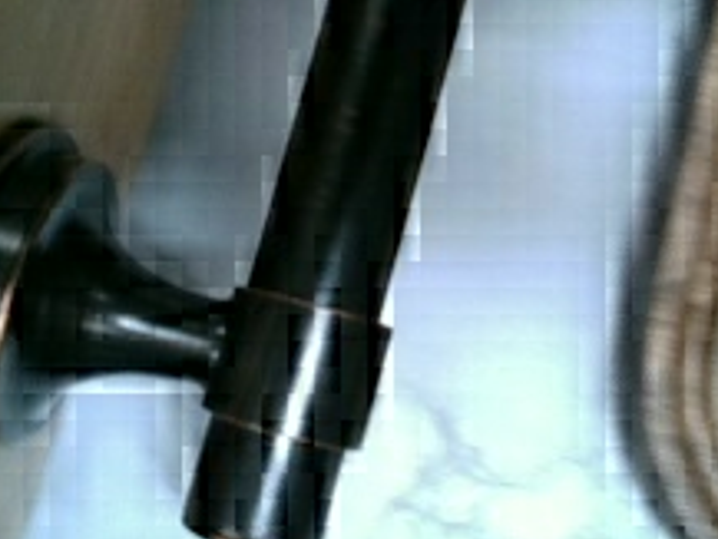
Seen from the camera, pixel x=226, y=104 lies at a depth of 0.243 m.
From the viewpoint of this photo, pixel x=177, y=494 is 0.237 m away.
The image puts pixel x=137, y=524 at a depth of 0.236 m.
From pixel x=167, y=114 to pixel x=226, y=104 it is 0.015 m.
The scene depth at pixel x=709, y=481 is 0.220 m.
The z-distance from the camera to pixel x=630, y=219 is 0.240 m.
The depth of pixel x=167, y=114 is 0.244 m.
